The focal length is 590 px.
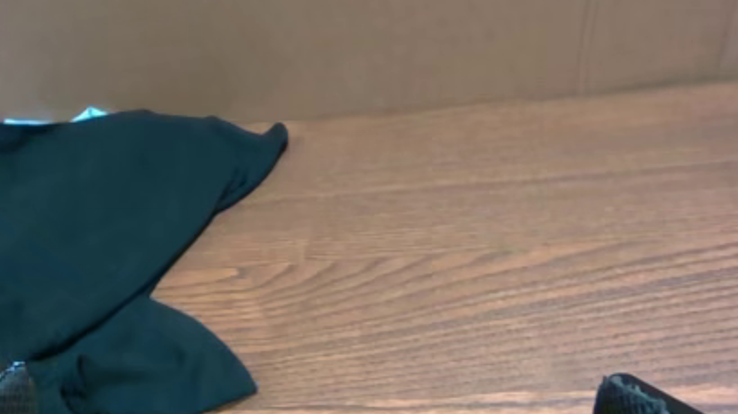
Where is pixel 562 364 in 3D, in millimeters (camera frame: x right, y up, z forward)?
(100, -82, 318)

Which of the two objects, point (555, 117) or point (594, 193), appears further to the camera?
point (555, 117)

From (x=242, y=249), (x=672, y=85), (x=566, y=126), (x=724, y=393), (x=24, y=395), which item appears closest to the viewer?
(x=24, y=395)

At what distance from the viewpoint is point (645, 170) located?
47.7cm

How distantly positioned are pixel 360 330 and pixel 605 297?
0.146m

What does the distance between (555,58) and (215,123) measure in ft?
1.130

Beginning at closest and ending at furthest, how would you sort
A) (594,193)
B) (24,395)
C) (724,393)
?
(24,395) < (724,393) < (594,193)

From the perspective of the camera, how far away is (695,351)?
320 mm

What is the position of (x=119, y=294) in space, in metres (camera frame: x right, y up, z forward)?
(-0.162, -0.057, 0.369)

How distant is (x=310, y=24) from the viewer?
1.831ft

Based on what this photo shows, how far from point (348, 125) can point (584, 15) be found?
0.249 m

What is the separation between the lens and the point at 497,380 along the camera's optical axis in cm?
31.1

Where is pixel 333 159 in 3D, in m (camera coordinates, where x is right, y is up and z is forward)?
(-0.033, 0.044, 0.531)

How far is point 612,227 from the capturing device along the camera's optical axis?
0.418 metres

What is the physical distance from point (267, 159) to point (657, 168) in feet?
1.057

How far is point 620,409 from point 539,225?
34.0cm

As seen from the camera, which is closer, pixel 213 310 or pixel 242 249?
pixel 213 310

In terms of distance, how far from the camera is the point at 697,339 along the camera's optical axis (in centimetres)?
32.7

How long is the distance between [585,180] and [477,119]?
0.464 feet

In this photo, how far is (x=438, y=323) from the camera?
34.9 cm

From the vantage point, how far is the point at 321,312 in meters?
0.362

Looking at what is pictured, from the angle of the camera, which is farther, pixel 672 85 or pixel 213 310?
pixel 672 85

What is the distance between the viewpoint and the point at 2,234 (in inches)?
16.36
